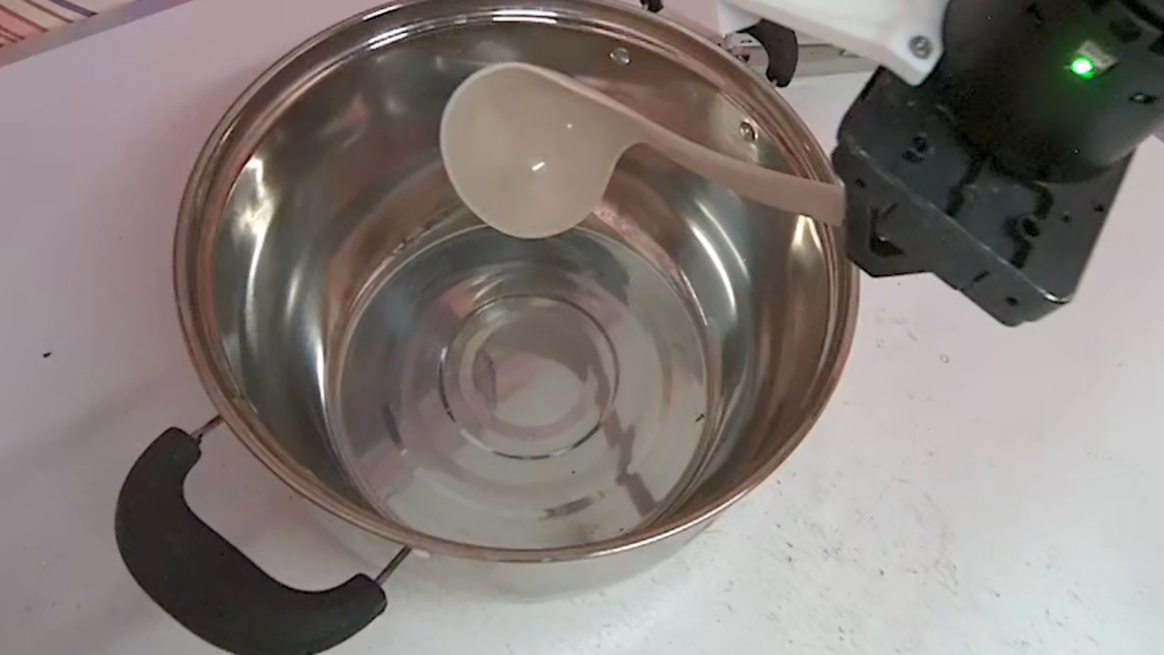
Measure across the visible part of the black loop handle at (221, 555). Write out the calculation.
Actual size ≈ 7.9 cm
Edges: (125, 480), (334, 645)
Size in pixels = √((334 - 125)² + (645 - 480)²) = 266 px
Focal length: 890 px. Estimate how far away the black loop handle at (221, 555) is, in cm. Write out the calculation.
Depth = focal length × actual size / size in pixels = 890 × 7.9 / 266 = 26.4 cm
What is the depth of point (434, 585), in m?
0.375
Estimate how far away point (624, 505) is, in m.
0.411
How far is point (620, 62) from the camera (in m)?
0.433
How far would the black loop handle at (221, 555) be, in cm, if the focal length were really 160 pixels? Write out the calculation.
Depth = focal length × actual size / size in pixels = 160 × 7.9 / 266 = 4.8 cm
